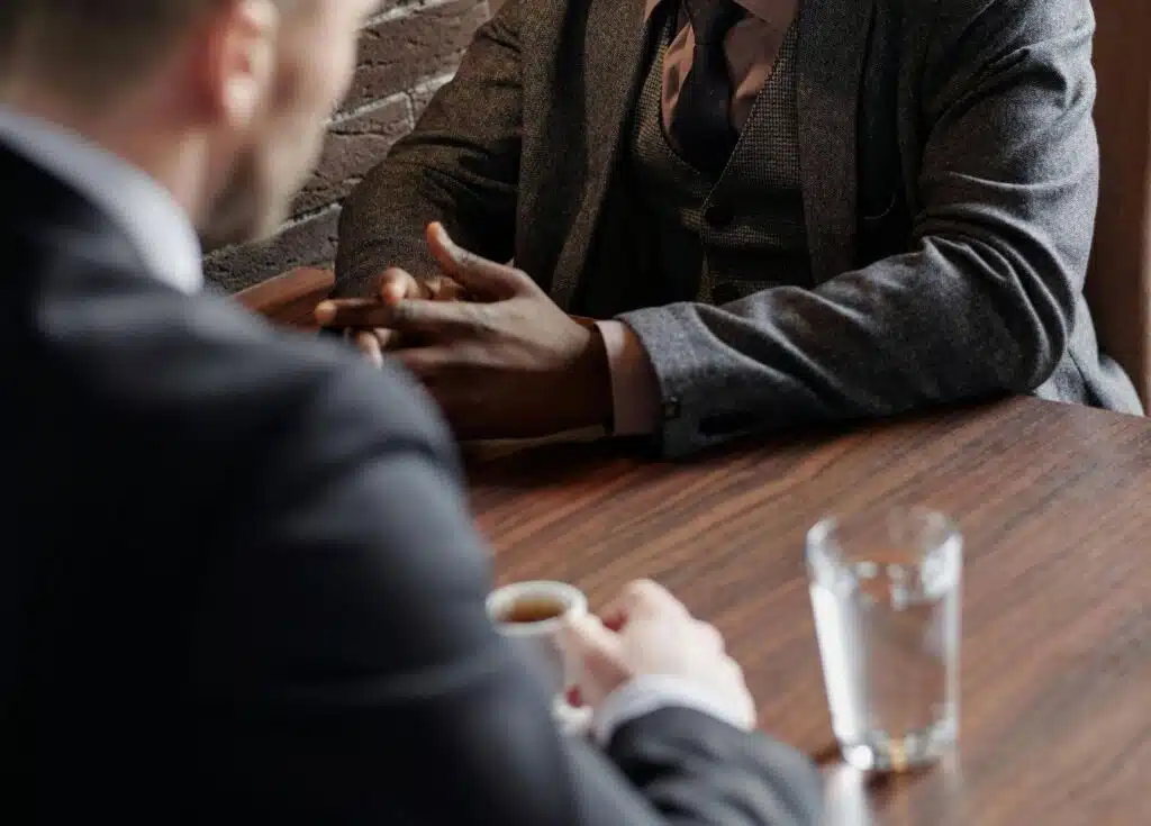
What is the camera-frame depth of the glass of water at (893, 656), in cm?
150.7
